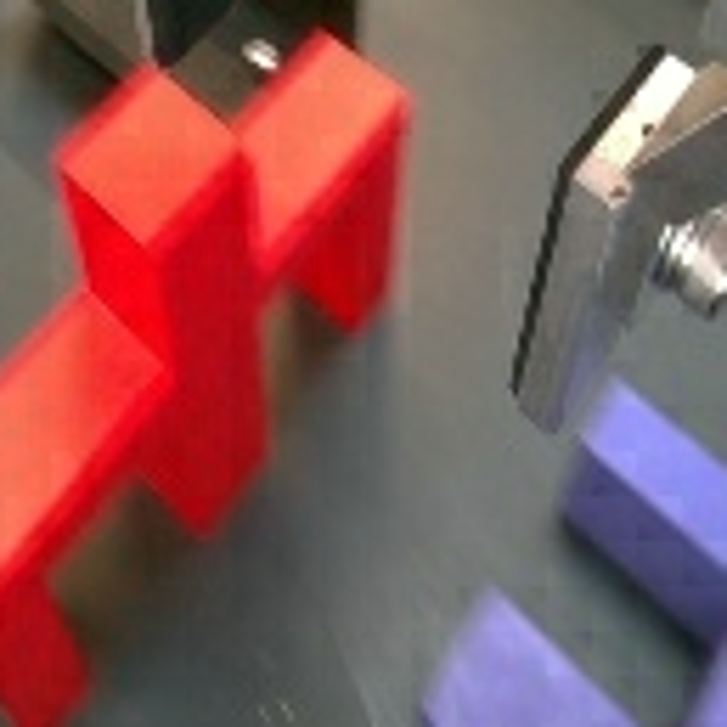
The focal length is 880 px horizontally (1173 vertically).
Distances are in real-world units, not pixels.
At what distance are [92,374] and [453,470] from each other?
11.7 centimetres

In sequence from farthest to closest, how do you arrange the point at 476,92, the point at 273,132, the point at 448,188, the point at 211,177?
the point at 476,92 → the point at 448,188 → the point at 273,132 → the point at 211,177

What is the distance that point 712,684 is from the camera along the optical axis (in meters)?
0.226

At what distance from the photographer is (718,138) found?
0.309ft

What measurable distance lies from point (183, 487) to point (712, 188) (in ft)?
0.572

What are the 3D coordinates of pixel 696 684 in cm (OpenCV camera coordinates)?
(9.1, 6.6, 24.7)

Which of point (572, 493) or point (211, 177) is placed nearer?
point (211, 177)

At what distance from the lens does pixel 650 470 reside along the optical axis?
0.790ft

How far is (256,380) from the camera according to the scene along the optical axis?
241mm

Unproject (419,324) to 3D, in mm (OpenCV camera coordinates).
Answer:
(18, -10, 295)

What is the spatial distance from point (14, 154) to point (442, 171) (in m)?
0.160

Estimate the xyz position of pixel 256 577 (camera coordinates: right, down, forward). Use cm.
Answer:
(-3.1, 4.6, 25.3)

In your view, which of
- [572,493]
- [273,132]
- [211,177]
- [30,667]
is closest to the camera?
[211,177]

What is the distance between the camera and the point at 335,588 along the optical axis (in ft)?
0.832

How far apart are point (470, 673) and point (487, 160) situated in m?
0.162

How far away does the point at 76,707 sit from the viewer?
23.4cm

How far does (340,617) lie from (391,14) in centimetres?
19.8

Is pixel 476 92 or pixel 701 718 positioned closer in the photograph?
pixel 701 718

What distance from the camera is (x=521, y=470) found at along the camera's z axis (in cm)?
27.3

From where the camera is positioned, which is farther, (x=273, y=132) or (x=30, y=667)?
(x=273, y=132)

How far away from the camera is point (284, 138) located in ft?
0.770

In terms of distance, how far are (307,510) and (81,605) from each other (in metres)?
0.068

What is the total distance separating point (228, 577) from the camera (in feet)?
0.830
